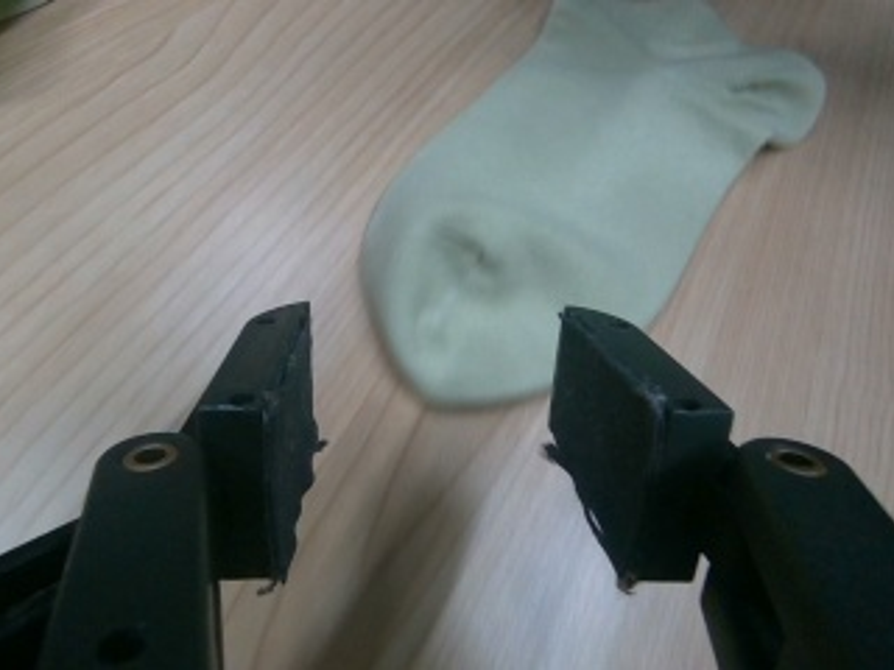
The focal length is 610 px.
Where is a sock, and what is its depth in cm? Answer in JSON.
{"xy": [543, 216], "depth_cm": 15.9}
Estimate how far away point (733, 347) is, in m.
0.152
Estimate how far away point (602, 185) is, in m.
0.172
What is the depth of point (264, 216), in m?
0.151
